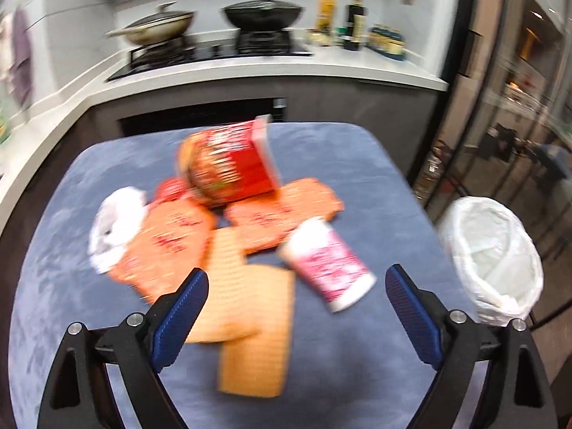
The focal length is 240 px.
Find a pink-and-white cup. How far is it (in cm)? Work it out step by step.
Position in the image: (329, 263)
Edges: (307, 281), (347, 245)
Size in the image = √((347 - 307)² + (281 - 245)²) = 54 px
Real size ≈ 5.0 cm
Depth = focal length · real size / size in the image = 240 · 5.0 / 54 = 22.2 cm
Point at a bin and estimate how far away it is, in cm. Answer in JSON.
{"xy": [491, 259], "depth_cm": 40.7}
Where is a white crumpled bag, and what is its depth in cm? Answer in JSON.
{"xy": [116, 227], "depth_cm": 24.5}
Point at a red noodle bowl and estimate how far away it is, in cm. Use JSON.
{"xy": [231, 163], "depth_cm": 23.7}
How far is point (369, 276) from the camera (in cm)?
21.6
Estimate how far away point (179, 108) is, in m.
0.676
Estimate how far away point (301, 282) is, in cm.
25.7
